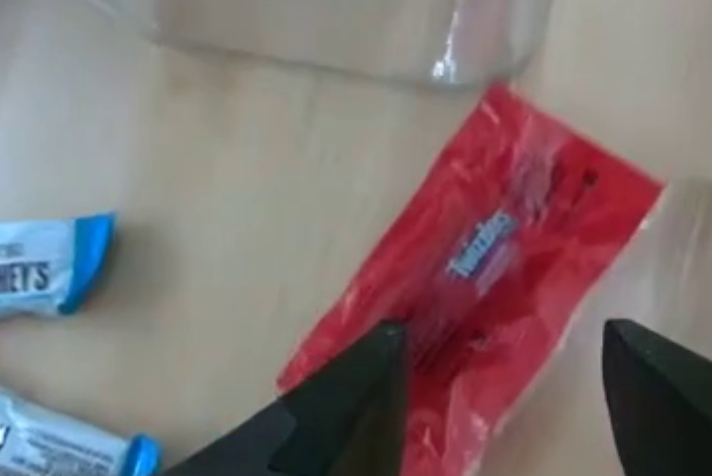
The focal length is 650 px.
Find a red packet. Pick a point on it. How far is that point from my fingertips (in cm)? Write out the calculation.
Where the fingertips would meet: at (508, 346), depth ≈ 11.0 cm
Red packet: at (474, 291), depth ≈ 18.5 cm
Ahead = object depth - fingertip depth = 18.5 - 11.0 = 7.5 cm
Right of the fingertips ≈ -0.3 cm
Down from the fingertips ≈ -0.2 cm
Straight-line distance = √(ahead² + right² + down²) = √(7.5² + (-0.3)² + (-0.2)²) = 7.5 cm
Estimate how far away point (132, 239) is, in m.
0.20
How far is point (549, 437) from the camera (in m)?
0.18
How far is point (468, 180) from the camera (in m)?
0.19
